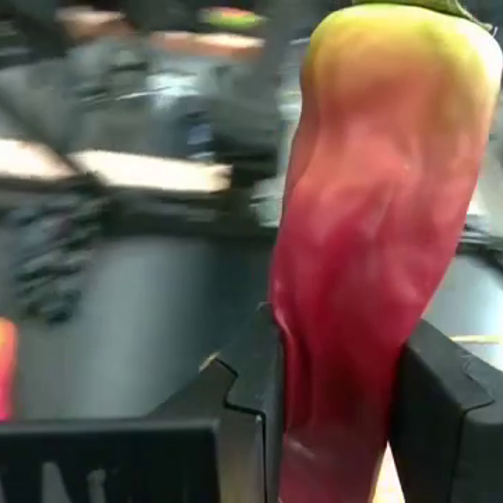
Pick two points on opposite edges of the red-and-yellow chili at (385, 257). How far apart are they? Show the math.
Actual size: about 3.3 cm
Edges: (276, 240), (447, 267)
Apparent size = sqrt((447 - 276)^2 + (267 - 240)^2) = 173 px
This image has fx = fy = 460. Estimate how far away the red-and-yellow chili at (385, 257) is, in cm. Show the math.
Depth = focal length * actual size / apparent size = 460 * 3.3 / 173 = 8.8 cm
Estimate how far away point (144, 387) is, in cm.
35.9
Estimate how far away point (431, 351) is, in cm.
7.8
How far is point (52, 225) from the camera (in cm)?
42.9
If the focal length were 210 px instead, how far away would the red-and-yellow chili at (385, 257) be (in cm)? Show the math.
Depth = focal length * actual size / apparent size = 210 * 3.3 / 173 = 4.0 cm
